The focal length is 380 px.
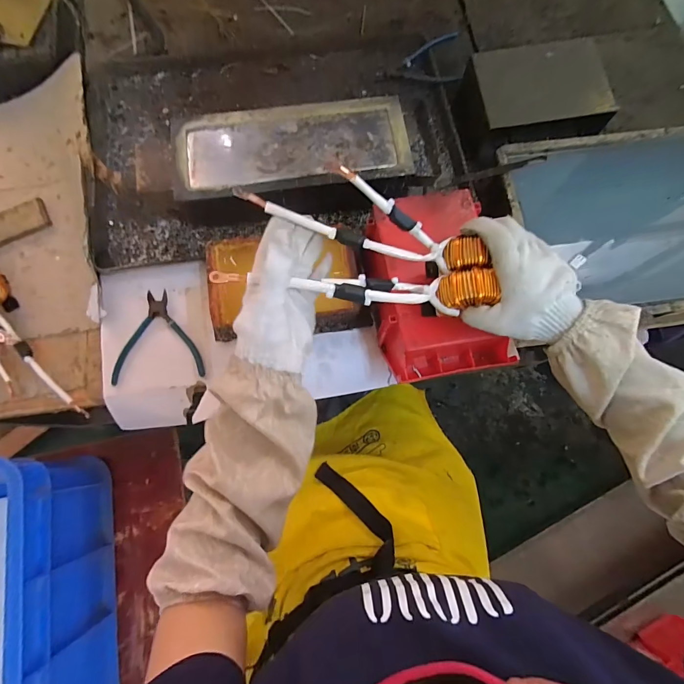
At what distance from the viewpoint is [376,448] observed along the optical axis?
23.25 inches

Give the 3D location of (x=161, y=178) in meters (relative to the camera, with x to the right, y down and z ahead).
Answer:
(-0.255, -0.231, 0.533)

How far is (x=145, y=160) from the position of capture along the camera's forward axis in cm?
54.6

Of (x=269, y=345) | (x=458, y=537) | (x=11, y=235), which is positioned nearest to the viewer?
(x=269, y=345)

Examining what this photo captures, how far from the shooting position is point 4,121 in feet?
2.158

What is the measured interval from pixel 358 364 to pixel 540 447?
1021 millimetres

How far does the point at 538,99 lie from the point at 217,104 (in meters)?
0.536

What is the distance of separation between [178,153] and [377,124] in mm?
294

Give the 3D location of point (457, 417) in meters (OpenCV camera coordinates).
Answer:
(0.406, 0.266, 1.325)

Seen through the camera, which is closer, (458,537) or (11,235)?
(458,537)

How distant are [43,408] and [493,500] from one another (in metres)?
1.260

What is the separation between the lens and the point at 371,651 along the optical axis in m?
0.233

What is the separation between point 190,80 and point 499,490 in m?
1.384

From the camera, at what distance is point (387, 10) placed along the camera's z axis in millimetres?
745

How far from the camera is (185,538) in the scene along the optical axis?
1.041 feet

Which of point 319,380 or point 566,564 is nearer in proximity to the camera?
point 319,380

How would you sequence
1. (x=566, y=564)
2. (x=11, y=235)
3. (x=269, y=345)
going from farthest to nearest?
1. (x=566, y=564)
2. (x=11, y=235)
3. (x=269, y=345)

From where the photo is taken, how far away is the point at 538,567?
1.168 m

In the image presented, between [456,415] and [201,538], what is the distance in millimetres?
1138

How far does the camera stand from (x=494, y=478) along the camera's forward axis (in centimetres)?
127.6

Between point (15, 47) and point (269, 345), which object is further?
point (15, 47)

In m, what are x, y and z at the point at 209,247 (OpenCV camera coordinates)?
(-0.184, -0.130, 0.521)

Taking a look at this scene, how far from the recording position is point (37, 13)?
0.623 metres
